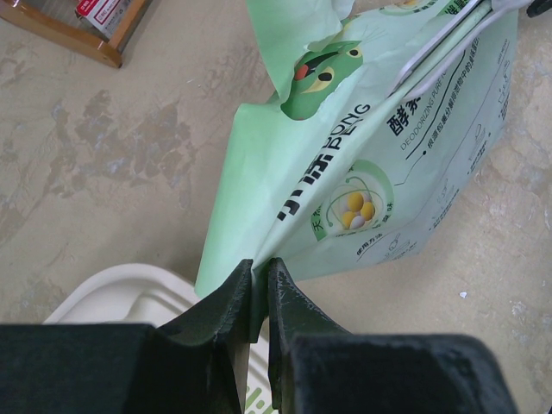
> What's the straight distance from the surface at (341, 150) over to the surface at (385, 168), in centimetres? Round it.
3 centimetres
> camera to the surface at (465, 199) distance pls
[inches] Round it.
12 inches
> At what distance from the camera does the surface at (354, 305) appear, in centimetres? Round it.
31 centimetres
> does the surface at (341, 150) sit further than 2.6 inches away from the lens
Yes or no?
Yes
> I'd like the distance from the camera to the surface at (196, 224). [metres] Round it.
0.34 metres
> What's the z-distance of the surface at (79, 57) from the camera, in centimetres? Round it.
38 centimetres
